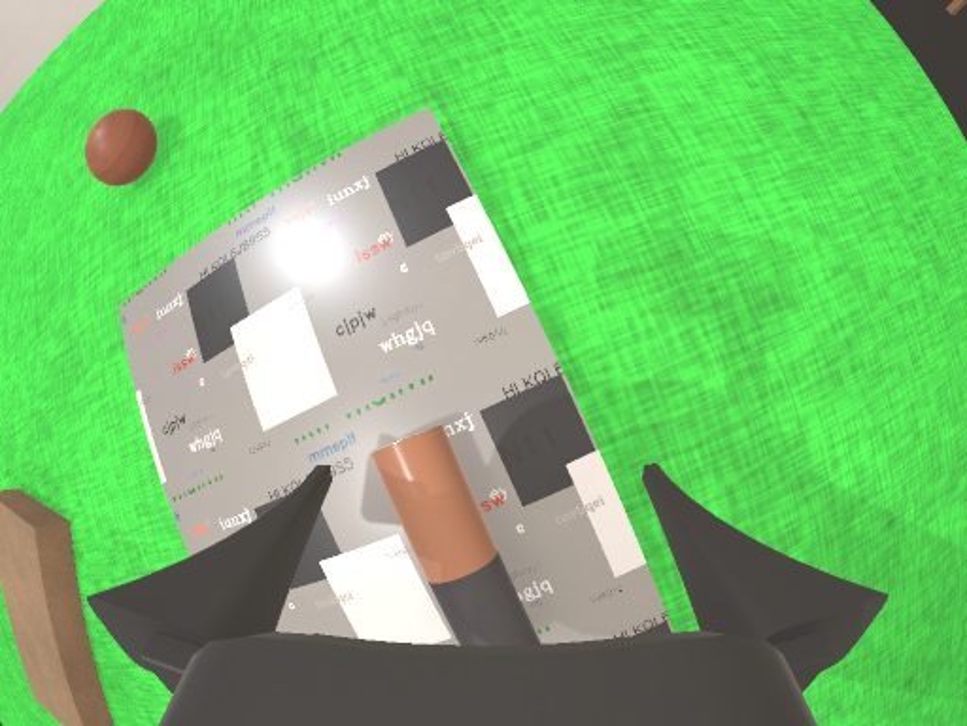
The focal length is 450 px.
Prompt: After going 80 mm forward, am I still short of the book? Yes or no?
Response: No

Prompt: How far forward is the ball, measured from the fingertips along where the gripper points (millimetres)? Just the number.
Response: 78

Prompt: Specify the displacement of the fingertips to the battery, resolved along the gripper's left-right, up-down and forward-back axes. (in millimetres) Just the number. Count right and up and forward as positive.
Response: [-9, -15, -7]

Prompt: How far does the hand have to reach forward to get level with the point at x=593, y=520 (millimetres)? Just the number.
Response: 8

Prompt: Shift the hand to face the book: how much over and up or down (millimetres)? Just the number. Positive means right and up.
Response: [-37, +16]

